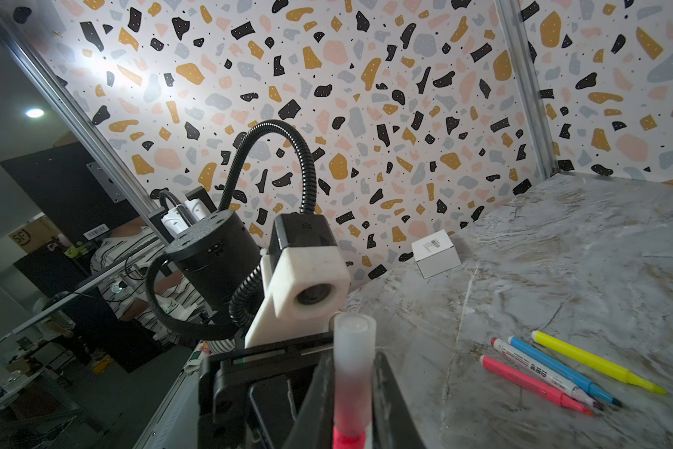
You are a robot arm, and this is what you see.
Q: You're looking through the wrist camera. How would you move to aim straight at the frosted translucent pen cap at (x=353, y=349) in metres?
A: left: 0.001, up: 0.018
